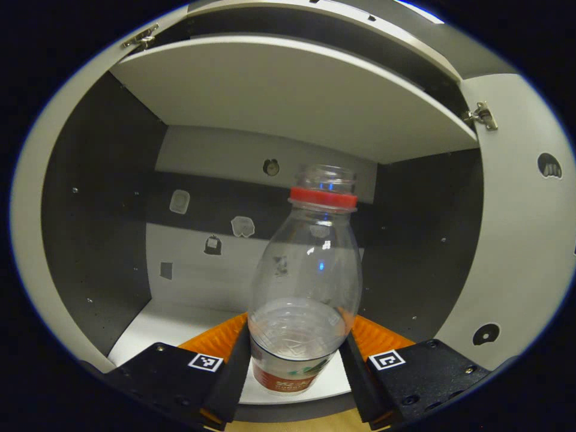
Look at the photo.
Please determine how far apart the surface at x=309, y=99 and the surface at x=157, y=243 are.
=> Approximately 399 millimeters.
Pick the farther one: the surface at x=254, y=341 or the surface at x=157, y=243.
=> The surface at x=157, y=243.
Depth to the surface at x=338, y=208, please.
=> Approximately 80 millimeters.
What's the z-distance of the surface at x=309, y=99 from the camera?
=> Approximately 197 millimeters.
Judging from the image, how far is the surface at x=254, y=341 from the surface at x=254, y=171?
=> Approximately 329 millimeters.
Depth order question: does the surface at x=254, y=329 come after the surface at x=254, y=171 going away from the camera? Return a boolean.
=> False
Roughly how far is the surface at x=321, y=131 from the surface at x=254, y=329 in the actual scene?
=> Approximately 328 millimeters.
